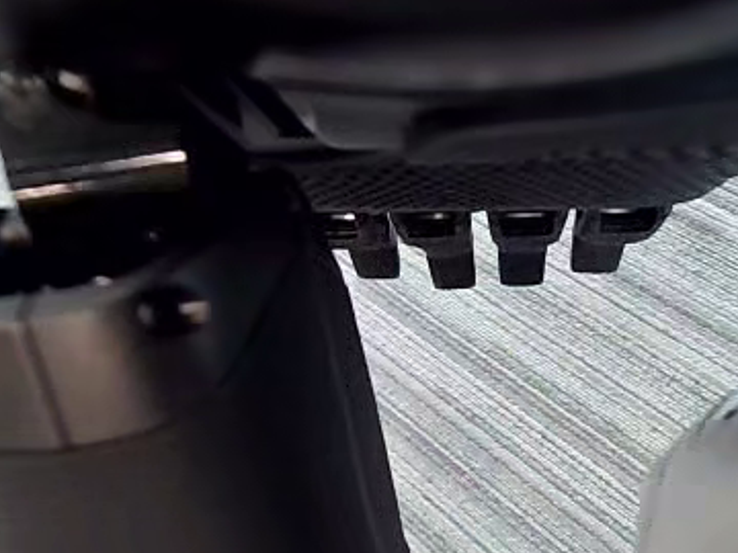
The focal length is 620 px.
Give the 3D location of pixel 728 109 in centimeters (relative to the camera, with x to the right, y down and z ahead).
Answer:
(3.1, -1.5, 5.3)

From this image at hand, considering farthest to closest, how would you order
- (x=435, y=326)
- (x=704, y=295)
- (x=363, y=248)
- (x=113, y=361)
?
(x=435, y=326), (x=704, y=295), (x=363, y=248), (x=113, y=361)

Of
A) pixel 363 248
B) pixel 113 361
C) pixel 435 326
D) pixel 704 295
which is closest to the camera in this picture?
pixel 113 361

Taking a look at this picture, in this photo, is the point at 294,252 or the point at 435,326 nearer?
the point at 294,252

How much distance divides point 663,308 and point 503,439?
0.654ft

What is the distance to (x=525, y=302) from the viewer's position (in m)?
0.619

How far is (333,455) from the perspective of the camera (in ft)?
0.203

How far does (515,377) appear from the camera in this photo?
23.80 inches

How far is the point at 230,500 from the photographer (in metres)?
0.053

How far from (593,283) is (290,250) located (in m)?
0.575

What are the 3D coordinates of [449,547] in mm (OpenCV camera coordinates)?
(80, 273, 590)

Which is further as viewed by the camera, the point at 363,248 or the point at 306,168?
the point at 363,248

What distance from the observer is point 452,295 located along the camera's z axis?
664mm

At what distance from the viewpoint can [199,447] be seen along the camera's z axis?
5.1 cm

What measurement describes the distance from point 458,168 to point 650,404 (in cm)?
54.3

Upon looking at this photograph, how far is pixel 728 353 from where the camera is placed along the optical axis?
512 millimetres

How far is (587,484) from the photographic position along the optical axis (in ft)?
1.775

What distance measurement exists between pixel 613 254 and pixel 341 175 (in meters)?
0.130

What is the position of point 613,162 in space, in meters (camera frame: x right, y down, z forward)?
(0.025, -0.011, 0.062)

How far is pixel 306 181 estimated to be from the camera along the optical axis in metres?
0.067

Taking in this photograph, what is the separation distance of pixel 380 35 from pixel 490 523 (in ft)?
1.969

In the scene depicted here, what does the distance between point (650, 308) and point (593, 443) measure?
0.139 m

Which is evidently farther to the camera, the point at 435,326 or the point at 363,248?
the point at 435,326
